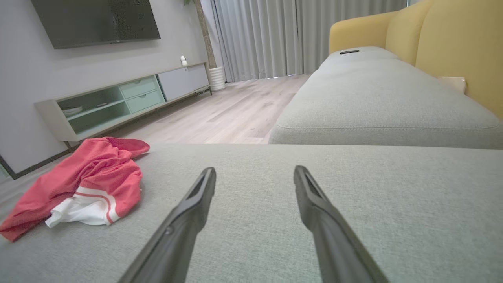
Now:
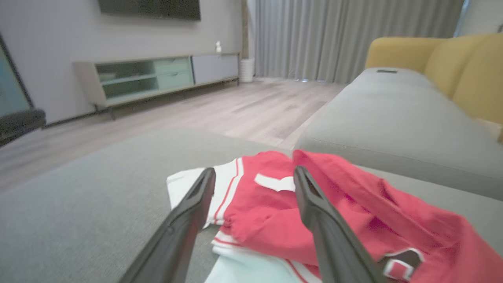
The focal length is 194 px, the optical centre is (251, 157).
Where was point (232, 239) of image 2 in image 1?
hidden
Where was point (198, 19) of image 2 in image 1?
[157, 36]
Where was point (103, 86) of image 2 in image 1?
[70, 121]
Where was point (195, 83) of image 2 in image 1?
[166, 100]
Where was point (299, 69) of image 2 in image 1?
[268, 67]
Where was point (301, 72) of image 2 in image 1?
[271, 70]
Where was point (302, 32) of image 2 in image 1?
[263, 31]
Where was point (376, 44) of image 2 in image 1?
[335, 29]
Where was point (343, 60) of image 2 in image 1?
[308, 50]
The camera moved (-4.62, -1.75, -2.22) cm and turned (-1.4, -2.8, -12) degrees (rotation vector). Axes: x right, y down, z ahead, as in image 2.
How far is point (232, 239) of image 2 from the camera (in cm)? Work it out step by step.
In image 1: hidden, so can't triangulate
Depth ≈ 21.0 cm
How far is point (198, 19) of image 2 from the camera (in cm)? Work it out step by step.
In image 1: (157, 36)
Lens distortion: small
Corrected for the turn = (157, 36) rotated by (1.4, 2.8, 12) degrees = (194, 16)
Parallax in x = 194 − 198 = -4 px, too small to triangulate
Depth ≈ 244.6 cm
